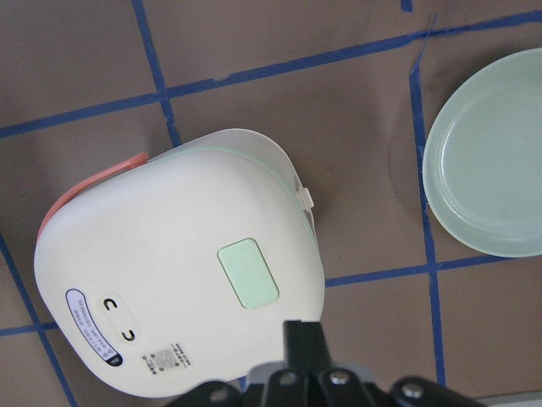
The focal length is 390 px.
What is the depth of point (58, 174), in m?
0.426
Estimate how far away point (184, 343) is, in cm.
25.9
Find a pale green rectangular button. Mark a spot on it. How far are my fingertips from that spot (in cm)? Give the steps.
Where the fingertips would meet: pixel (302, 348), depth ≈ 16.0 cm
Pale green rectangular button: pixel (246, 267), depth ≈ 24.0 cm
Ahead = object depth − fingertip depth = 24.0 − 16.0 = 8.0 cm
Right of the fingertips ≈ -2.9 cm
Down from the fingertips ≈ -1.9 cm
Straight-line distance = √(ahead² + right² + down²) = √(8.0² + (-2.9)² + (-1.9)²) = 8.7 cm
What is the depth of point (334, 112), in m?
0.385
